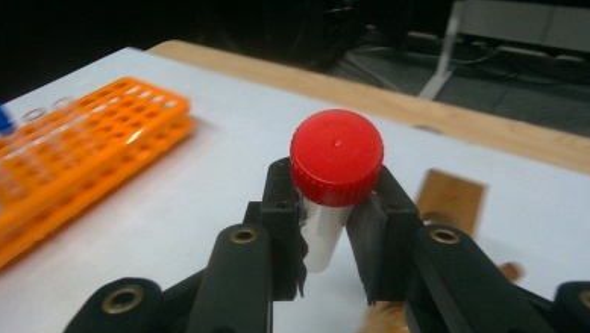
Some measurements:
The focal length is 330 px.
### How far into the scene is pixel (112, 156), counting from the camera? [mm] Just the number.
311

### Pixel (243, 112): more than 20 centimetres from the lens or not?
yes

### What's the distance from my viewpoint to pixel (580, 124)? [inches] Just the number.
53.1

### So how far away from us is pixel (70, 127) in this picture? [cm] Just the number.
31.5

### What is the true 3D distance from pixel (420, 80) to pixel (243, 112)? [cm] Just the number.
147.0

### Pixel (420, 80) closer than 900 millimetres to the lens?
no

